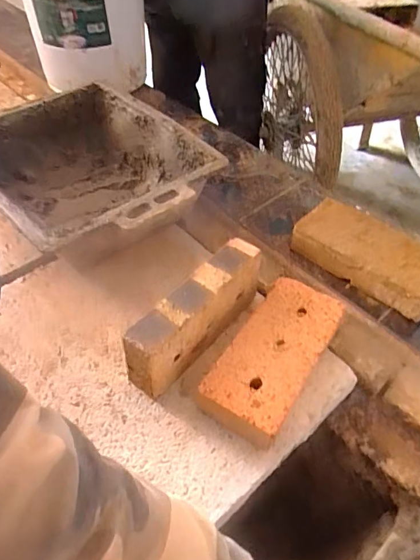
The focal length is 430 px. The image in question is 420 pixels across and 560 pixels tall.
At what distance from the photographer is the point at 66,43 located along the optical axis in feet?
3.243

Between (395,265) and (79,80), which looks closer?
(395,265)

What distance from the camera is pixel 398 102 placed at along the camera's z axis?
115.8cm

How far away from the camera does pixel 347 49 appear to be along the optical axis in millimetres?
1120

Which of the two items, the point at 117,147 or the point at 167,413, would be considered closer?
the point at 167,413

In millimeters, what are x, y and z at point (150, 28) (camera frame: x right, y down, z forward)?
(-178, -751, 1290)

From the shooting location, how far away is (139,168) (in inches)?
35.40

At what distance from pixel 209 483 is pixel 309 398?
0.577ft

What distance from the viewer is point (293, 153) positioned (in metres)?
1.430

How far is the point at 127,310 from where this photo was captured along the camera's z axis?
2.265 feet

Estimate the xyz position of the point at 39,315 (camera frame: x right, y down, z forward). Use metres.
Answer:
(-0.272, 0.057, 0.688)

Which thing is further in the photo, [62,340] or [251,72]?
[251,72]

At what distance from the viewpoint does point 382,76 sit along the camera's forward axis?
3.444ft

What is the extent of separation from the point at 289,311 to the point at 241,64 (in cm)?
114.5

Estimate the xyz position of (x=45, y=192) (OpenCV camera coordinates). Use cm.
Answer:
(-33.3, -17.8, 87.4)

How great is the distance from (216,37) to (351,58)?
0.450 metres

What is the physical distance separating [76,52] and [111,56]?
8.0cm

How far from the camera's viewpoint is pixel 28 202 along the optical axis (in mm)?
846

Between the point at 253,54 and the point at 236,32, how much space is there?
112 mm

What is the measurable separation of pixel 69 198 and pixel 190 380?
0.477m

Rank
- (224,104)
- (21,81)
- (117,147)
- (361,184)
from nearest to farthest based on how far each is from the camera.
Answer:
1. (117,147)
2. (21,81)
3. (224,104)
4. (361,184)

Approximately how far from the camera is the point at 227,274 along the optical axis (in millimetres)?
592

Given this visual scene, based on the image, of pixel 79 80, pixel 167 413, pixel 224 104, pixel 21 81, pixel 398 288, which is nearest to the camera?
pixel 167 413
